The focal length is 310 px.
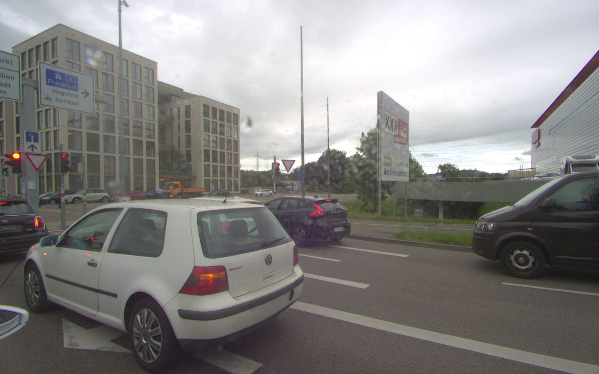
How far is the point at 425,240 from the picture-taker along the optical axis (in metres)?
9.14

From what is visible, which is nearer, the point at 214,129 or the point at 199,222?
the point at 199,222

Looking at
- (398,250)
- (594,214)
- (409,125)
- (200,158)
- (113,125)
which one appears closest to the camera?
(594,214)

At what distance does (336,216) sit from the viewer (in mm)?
8830

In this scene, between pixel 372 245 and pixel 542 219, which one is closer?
pixel 542 219

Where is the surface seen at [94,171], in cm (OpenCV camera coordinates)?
(-3528, -353, 5268)

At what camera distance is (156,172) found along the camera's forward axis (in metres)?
63.1

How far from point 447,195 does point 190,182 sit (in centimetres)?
6639

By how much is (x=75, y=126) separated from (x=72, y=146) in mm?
4064

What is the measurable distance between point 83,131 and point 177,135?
27.7 metres

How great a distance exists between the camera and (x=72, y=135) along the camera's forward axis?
179ft

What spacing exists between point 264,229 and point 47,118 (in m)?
64.5

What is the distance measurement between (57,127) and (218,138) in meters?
34.7

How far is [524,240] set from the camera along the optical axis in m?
5.78

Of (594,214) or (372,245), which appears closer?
(594,214)

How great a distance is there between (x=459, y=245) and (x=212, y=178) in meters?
73.5

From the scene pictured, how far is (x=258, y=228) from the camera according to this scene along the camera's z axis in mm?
3716

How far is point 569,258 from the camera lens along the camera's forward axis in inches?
206

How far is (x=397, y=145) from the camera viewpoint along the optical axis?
17.0 meters

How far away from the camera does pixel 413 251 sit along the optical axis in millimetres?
8352

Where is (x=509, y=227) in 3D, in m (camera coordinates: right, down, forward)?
(3.94, 0.63, 5.74)

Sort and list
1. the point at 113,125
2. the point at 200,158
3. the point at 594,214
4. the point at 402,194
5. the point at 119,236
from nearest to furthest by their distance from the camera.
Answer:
the point at 119,236, the point at 594,214, the point at 402,194, the point at 113,125, the point at 200,158

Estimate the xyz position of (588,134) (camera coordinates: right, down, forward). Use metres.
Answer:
(69.14, -13.42, 73.29)
